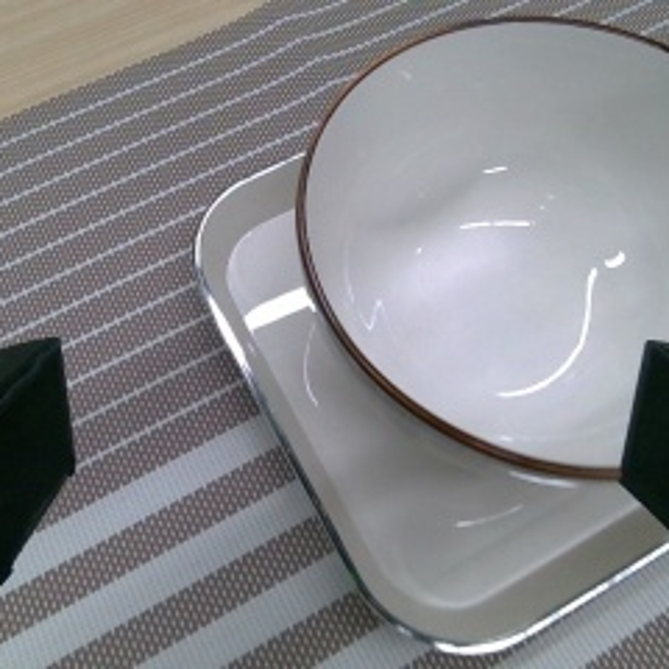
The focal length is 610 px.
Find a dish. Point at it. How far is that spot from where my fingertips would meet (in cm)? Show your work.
Where the fingertips would meet: pixel (344, 374), depth ~ 11.4 cm
Dish: pixel (483, 542), depth ~ 17.0 cm
Ahead = object depth - fingertip depth = 17.0 - 11.4 = 5.6 cm
Right of the fingertips ~ 4.4 cm
Down from the fingertips ~ 5.1 cm
Total distance = sqrt(ahead**2 + right**2 + down**2) = sqrt(5.6**2 + 4.4**2 + 5.1**2) = 8.8 cm
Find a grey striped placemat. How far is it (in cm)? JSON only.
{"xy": [15, 241], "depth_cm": 21.3}
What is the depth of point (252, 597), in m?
0.167
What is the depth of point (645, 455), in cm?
9.2
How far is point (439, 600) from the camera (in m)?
0.164
